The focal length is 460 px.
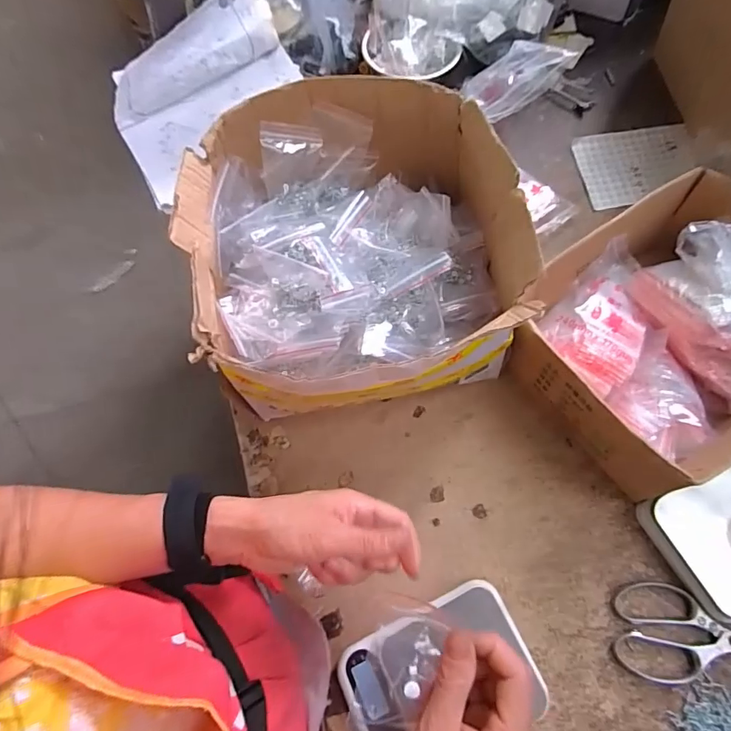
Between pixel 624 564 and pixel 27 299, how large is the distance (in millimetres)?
2168

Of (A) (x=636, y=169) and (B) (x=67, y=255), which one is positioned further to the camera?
(B) (x=67, y=255)

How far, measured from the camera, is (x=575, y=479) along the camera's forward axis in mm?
532

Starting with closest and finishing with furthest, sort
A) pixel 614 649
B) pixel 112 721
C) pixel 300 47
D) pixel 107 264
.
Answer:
pixel 112 721 < pixel 614 649 < pixel 300 47 < pixel 107 264

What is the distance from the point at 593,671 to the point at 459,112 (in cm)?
61.3

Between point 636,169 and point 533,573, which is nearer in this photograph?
point 533,573

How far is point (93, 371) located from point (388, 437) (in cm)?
159.8

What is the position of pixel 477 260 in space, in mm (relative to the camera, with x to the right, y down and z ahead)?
(140, -126, 557)

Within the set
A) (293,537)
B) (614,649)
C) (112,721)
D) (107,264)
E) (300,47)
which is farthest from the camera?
(107,264)

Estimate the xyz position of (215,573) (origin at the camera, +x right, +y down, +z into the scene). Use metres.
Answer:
(-0.120, 0.171, 0.379)

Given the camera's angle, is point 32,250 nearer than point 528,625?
No

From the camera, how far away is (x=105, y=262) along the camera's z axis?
1.906 metres

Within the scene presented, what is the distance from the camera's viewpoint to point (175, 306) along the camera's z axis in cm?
185.9

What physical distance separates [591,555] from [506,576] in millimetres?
102

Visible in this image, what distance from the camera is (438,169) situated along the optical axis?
22.36 inches

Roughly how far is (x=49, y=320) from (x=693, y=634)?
214.3 cm

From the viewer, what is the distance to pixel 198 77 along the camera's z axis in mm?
840

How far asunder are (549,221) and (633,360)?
0.250 meters

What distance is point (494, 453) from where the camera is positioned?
1.838ft

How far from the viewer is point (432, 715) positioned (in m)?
0.264

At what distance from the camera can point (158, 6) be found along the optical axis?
3.266 ft

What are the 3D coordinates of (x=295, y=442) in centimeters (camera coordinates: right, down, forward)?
(-8.7, 10.3, 60.2)

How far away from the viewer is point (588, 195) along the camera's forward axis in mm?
689
